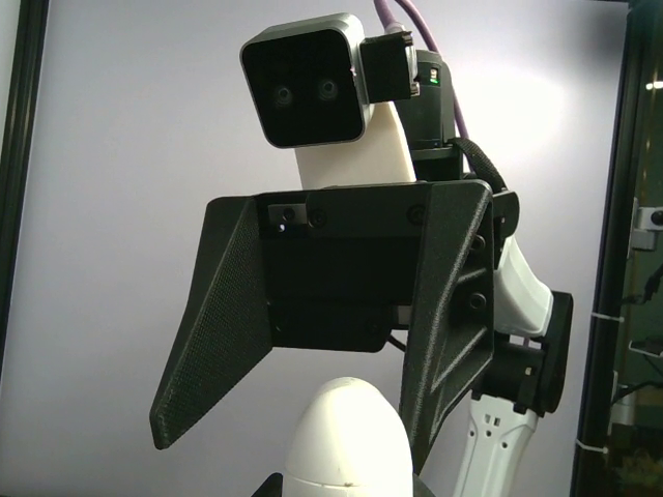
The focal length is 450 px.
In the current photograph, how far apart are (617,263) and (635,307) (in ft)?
0.24

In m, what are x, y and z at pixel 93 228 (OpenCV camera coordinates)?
(-0.405, -0.034, 0.777)

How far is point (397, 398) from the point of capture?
0.73 m

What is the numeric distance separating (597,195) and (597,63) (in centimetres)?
21.0

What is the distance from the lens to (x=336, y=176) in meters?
0.19

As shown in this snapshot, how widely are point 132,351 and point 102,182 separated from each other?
291 mm

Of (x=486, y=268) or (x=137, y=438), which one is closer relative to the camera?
(x=486, y=268)

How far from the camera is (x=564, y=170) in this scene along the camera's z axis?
2.324 feet

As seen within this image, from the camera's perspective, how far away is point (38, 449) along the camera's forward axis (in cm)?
77.9

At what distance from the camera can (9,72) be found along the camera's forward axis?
764 millimetres

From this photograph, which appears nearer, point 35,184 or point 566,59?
point 566,59

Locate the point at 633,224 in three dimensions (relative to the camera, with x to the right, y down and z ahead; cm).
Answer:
(46.9, -3.8, 68.1)

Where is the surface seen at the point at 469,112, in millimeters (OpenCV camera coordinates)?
(224, -220, 722)

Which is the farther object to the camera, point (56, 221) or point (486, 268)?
point (56, 221)

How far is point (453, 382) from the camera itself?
0.14 m

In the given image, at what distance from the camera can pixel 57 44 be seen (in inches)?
30.88

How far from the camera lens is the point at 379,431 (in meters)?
0.08

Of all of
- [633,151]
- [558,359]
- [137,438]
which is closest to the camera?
[558,359]

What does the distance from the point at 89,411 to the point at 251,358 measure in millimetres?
742

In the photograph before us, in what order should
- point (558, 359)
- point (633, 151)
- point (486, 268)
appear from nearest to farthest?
point (486, 268) < point (558, 359) < point (633, 151)

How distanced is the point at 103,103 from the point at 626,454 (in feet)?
10.26

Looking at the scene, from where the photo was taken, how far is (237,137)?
755 mm

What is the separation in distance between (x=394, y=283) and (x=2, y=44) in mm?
869
